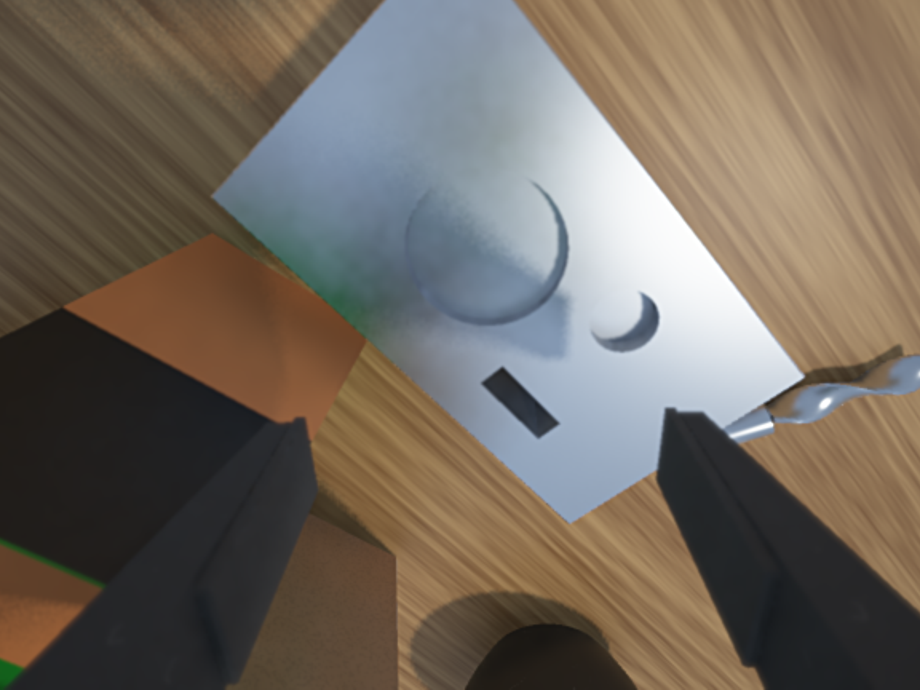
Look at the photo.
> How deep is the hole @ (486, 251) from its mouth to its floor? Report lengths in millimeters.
4 millimetres
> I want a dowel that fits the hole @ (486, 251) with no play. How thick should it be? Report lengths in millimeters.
35 millimetres
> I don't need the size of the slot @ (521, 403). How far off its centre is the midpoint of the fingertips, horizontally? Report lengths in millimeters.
16 millimetres
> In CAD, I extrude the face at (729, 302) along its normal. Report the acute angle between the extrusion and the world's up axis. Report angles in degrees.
0 deg
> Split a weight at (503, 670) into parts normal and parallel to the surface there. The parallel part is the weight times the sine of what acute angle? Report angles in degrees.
71 deg
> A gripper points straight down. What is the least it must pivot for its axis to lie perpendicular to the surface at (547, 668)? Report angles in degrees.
75 deg
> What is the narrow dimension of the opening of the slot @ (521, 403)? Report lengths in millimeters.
7 millimetres
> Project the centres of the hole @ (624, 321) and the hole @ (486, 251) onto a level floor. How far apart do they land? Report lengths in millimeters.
35 millimetres
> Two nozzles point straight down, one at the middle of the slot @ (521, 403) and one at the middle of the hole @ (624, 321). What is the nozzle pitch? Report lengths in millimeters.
32 millimetres
